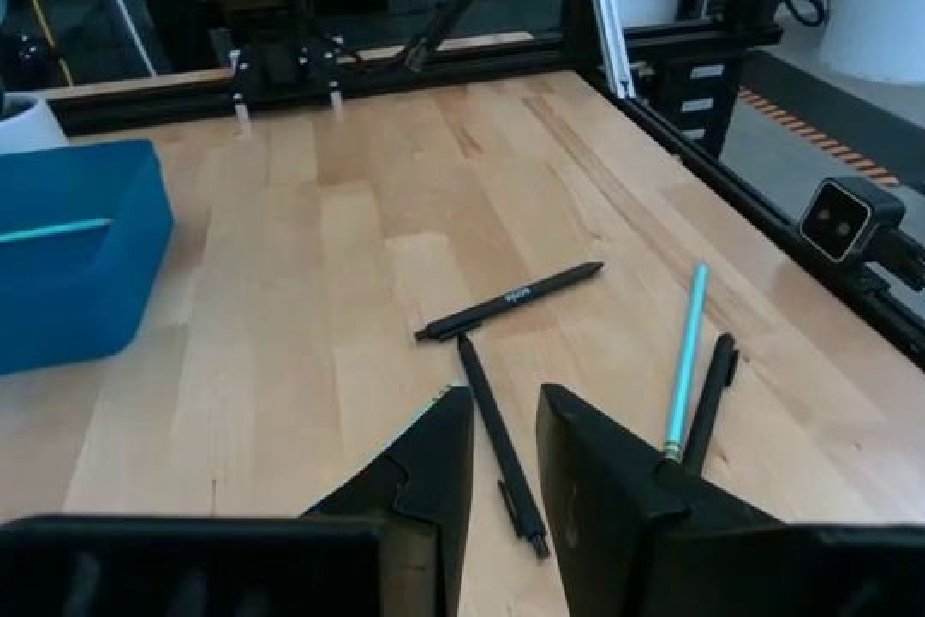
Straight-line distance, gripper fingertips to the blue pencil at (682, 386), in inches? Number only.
9.0
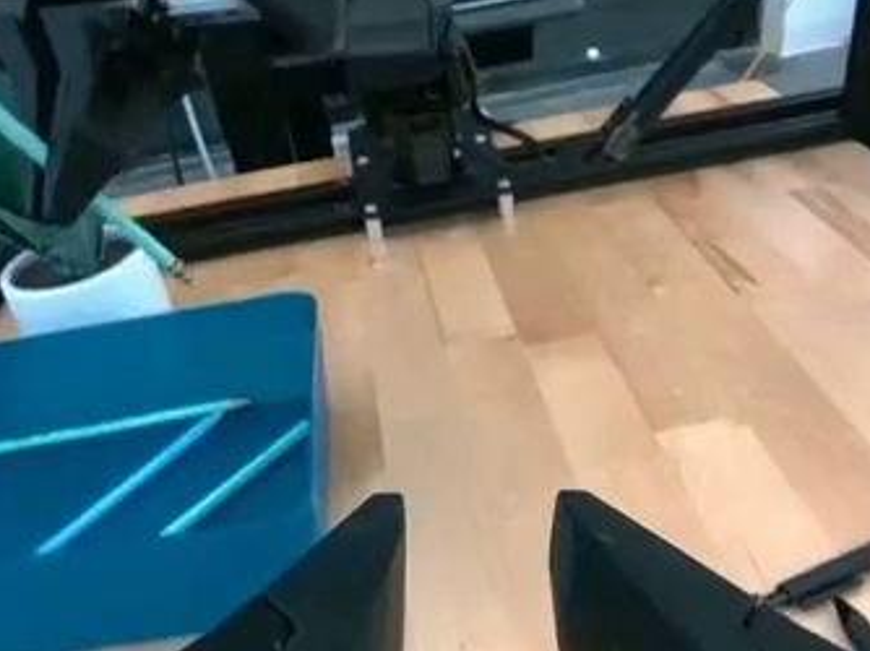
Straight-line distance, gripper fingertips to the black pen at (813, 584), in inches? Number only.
11.3
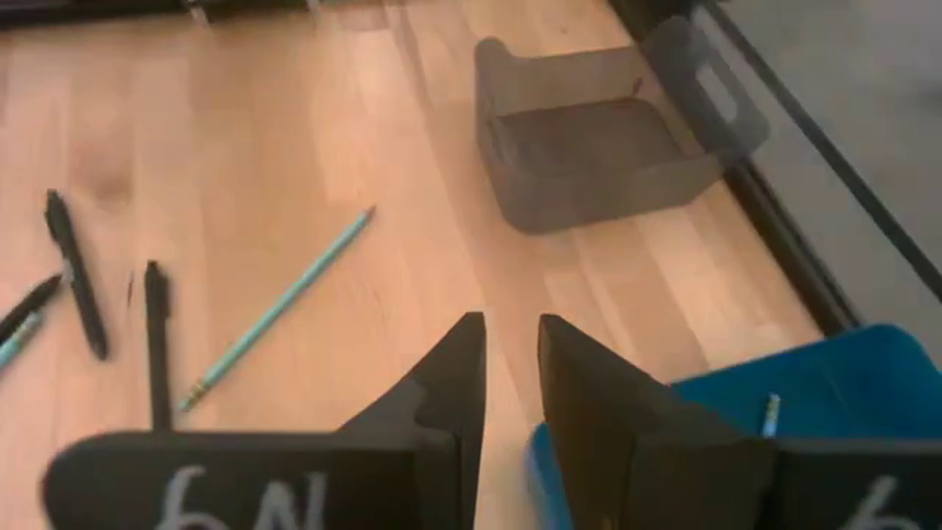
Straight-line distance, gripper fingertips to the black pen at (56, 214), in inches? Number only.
15.7
